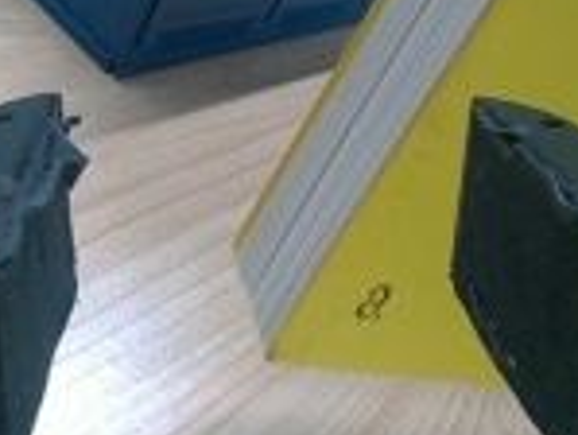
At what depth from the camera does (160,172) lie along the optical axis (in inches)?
10.97

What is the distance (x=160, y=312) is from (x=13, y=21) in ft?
0.440

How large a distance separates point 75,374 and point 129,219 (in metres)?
0.062

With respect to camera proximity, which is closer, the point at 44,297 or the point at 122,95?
the point at 44,297

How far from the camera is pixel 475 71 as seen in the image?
0.148m

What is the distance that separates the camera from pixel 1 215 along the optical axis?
3.16 inches

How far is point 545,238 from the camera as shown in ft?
0.303

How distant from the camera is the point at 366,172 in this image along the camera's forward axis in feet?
0.522

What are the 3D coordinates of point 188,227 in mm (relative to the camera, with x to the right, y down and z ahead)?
(-33, 3, 267)

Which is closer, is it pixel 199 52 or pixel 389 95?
pixel 389 95

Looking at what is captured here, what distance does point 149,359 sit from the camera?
8.75 inches

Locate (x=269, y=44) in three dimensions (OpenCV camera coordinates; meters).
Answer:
(-0.010, -0.078, 0.379)

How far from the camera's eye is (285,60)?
0.377 metres

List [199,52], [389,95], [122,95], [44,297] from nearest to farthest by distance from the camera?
[44,297] < [389,95] < [122,95] < [199,52]

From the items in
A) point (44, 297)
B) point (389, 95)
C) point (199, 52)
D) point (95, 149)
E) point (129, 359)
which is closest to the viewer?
point (44, 297)

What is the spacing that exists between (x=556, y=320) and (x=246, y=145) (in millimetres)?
230

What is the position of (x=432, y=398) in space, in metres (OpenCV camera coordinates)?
(0.043, 0.055, 0.267)

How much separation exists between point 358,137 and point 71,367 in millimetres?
98

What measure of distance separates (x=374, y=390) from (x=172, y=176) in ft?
0.310

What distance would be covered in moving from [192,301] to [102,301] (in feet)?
0.092

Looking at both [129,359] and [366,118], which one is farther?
[129,359]

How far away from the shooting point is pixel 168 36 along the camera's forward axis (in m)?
0.310

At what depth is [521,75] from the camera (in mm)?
152
